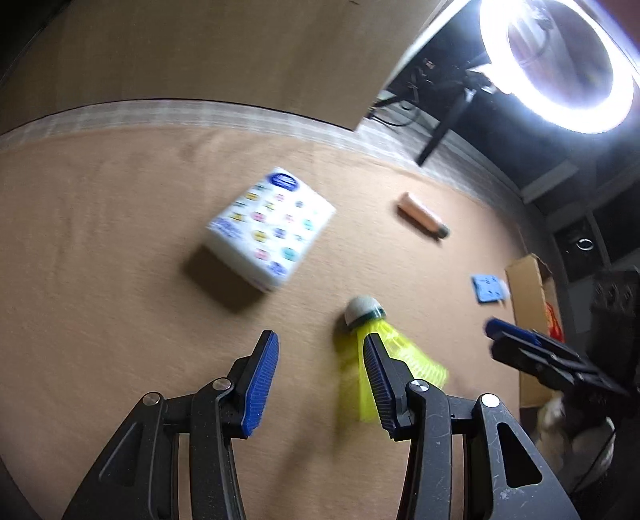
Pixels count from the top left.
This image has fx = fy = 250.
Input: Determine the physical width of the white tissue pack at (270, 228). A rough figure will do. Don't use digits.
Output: six centimetres
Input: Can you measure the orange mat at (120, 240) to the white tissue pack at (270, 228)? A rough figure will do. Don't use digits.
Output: eleven centimetres
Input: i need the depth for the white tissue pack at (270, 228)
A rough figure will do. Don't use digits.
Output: fourteen centimetres
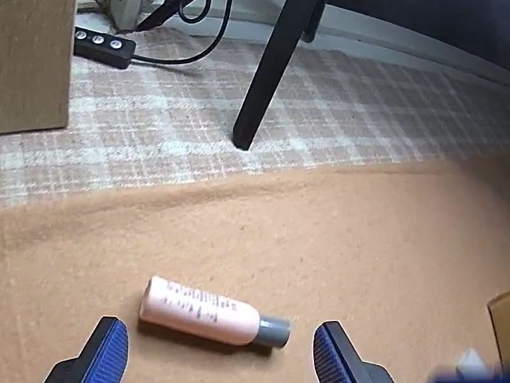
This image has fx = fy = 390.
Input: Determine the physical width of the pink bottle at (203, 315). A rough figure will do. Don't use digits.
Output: two centimetres
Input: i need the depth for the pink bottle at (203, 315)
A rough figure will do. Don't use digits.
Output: eighteen centimetres
